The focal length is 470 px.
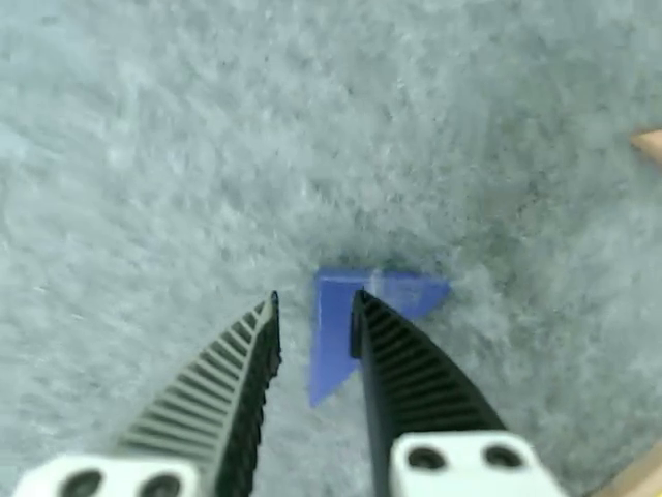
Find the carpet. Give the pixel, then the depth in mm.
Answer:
(156,155), 139 mm

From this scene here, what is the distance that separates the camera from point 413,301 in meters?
0.153

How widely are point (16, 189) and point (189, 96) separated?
0.195 ft

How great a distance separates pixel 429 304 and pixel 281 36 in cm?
9.3

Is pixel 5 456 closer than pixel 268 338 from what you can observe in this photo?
No

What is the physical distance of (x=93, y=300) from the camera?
0.149 metres

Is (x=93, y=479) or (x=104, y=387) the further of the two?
(x=104, y=387)

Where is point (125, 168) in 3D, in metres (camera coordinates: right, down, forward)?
(-0.061, -0.025, 0.140)

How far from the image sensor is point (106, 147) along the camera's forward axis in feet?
0.453

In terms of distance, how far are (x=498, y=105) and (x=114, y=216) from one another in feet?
0.396

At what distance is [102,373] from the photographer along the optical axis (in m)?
0.155

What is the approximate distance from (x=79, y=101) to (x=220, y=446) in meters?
0.108

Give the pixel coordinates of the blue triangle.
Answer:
(331, 331)

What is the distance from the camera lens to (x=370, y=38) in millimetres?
135

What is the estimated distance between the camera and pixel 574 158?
5.73 inches

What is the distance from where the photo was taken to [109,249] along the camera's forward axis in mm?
145

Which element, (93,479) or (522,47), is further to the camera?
(522,47)

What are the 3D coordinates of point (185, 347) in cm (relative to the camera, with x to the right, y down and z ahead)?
(-4.8, 3.1, 15.4)

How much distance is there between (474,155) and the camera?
0.143m
